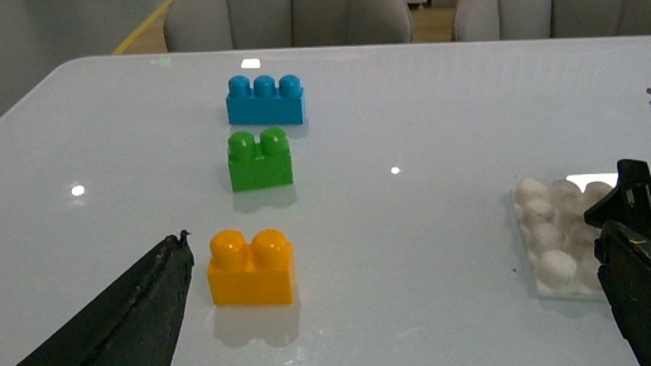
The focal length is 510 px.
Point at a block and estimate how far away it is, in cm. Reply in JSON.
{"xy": [249, 274], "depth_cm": 37.6}
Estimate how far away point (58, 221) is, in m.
0.51
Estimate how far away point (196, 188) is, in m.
0.54
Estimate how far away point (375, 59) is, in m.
0.83
